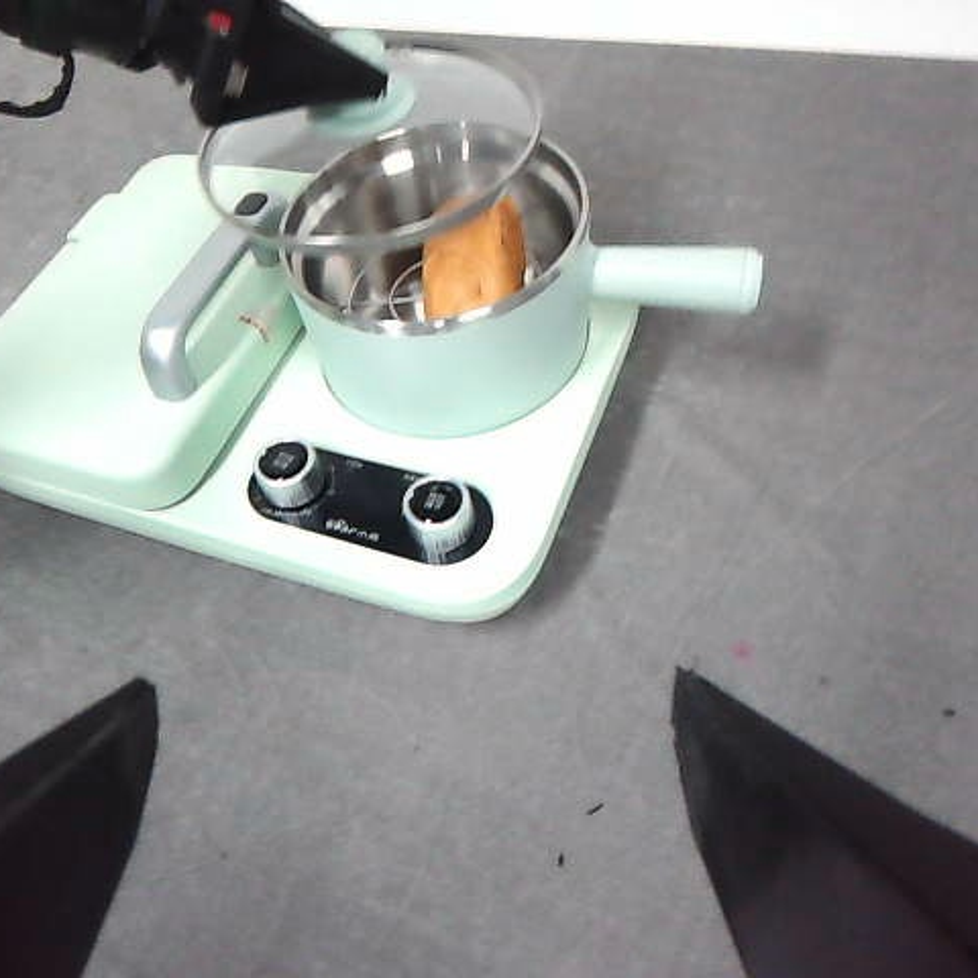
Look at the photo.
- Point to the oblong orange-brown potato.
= [473, 259]
